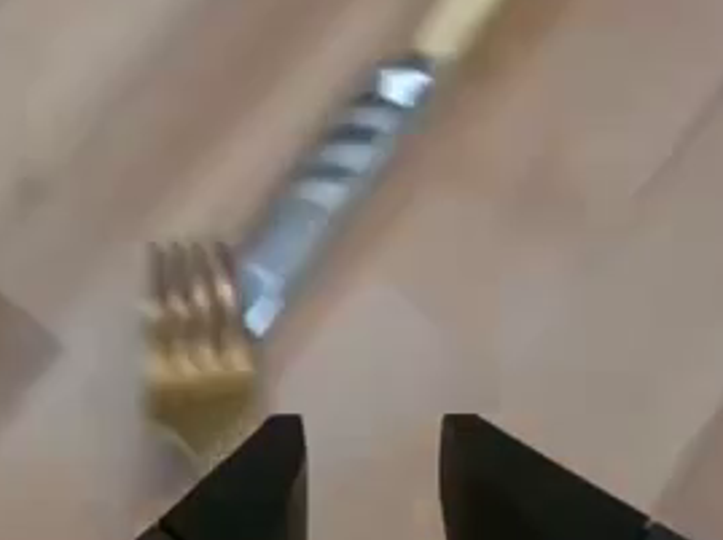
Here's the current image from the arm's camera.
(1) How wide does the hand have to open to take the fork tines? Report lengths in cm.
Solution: 2.6 cm
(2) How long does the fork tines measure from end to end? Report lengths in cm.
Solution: 5.0 cm
